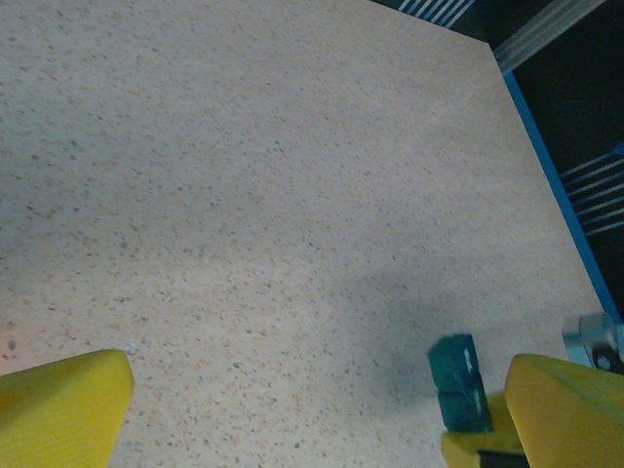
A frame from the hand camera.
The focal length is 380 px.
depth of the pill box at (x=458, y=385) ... 24.0 centimetres
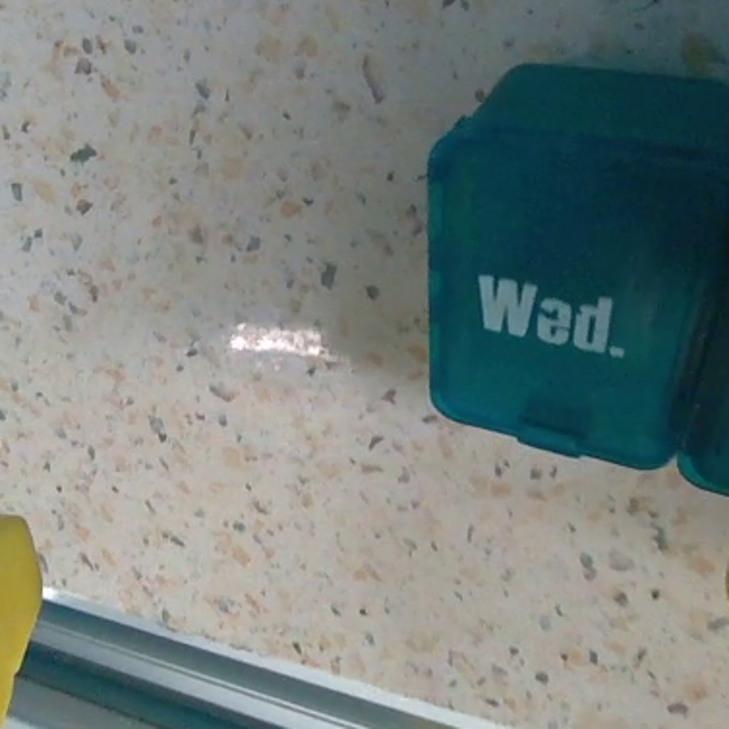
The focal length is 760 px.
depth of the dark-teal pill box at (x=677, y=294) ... 7.3 centimetres
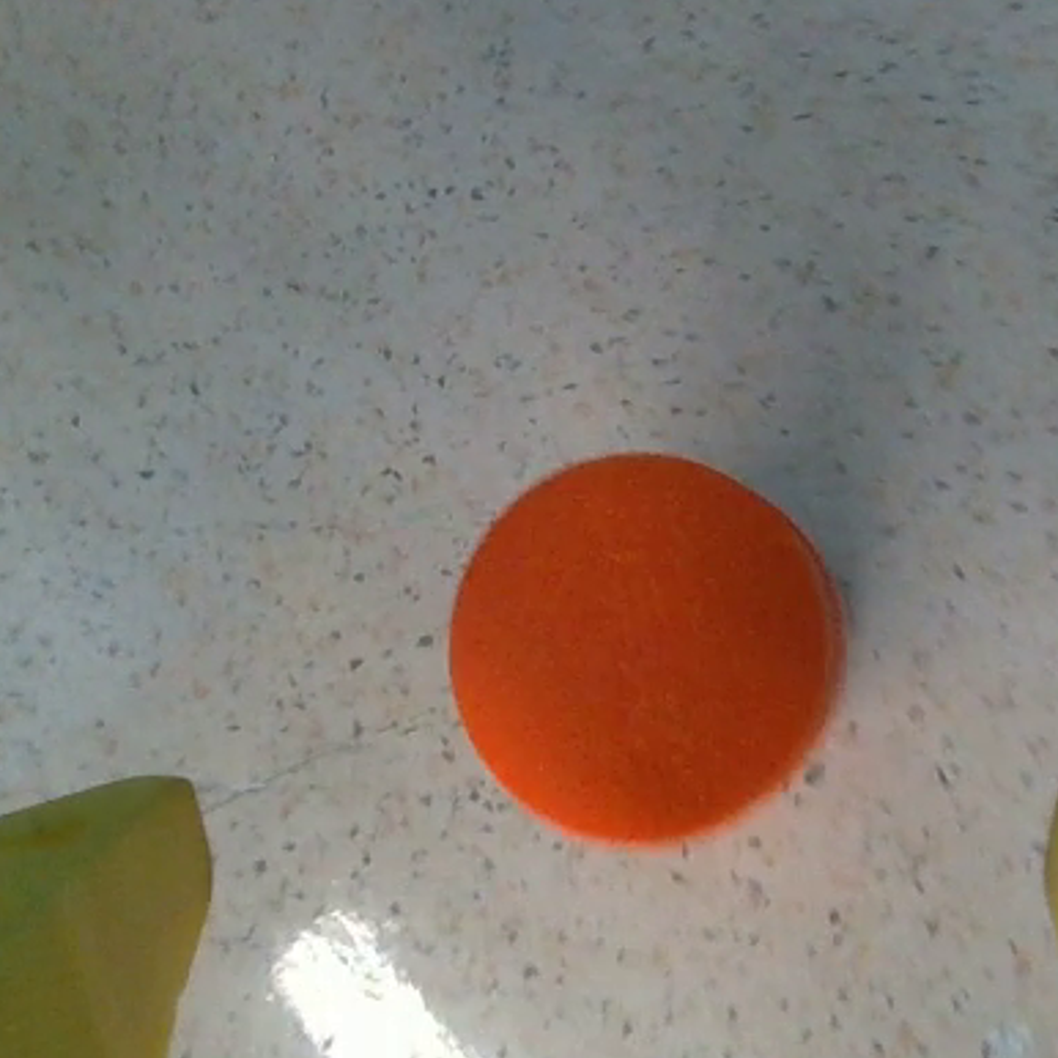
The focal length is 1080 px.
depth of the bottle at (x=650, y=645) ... 13.7 centimetres
